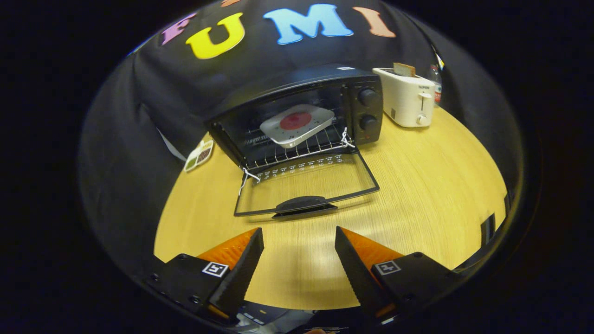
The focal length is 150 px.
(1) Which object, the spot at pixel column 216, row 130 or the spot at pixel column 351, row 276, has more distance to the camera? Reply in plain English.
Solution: Of the spot at pixel column 216, row 130 and the spot at pixel column 351, row 276, the camera is farther from the spot at pixel column 216, row 130.
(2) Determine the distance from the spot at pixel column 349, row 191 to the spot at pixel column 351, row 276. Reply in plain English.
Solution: The spot at pixel column 351, row 276 lies at a distance from the spot at pixel column 349, row 191 of about 19.1 cm.
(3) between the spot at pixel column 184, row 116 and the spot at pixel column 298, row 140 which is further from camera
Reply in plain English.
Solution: As for the spot at pixel column 184, row 116 and the spot at pixel column 298, row 140, the farther away is the spot at pixel column 184, row 116.
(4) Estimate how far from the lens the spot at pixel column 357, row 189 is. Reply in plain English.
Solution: The camera is separated from the spot at pixel column 357, row 189 by 25.8 cm.
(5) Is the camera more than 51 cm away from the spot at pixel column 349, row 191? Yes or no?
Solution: no
